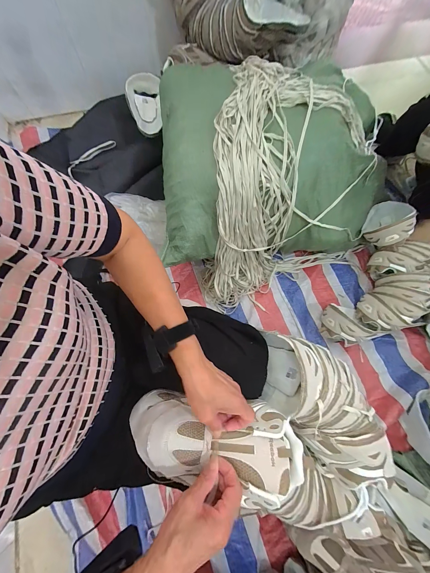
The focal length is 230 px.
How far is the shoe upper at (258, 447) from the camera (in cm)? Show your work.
Edge pixels: (130, 432), (303, 453)
Actual size ≈ 27.6 cm
Apparent size = sqrt((303 - 130)^2 + (453 - 432)^2) = 174 px
Distance from the camera = focal length * actual size / apparent size = 230 * 27.6 / 174 = 36.5 cm
